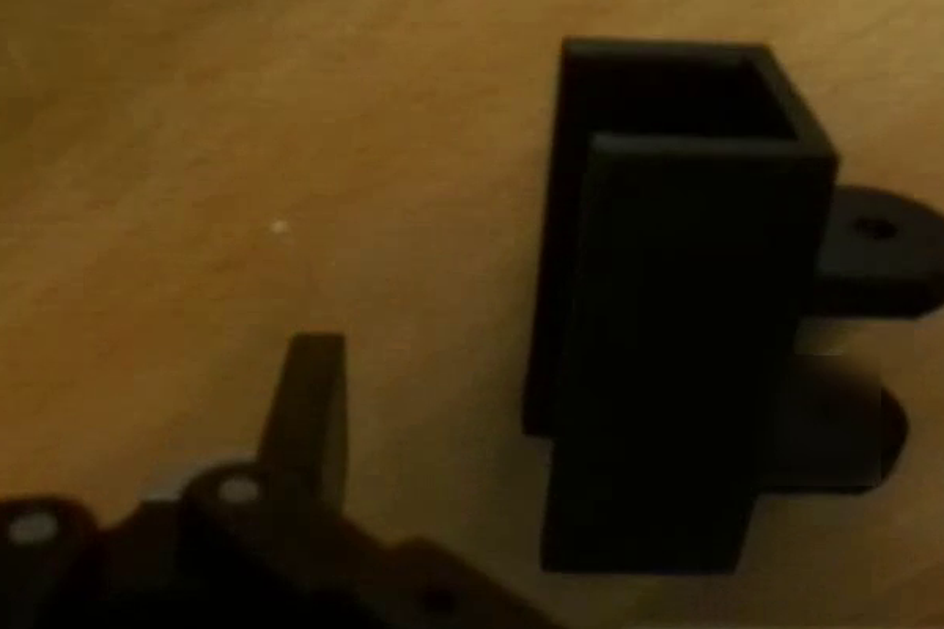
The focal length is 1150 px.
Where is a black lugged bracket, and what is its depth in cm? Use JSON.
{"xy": [711, 244], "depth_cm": 14.4}
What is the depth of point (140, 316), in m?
0.198
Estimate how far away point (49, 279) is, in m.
0.193
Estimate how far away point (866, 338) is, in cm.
19.9
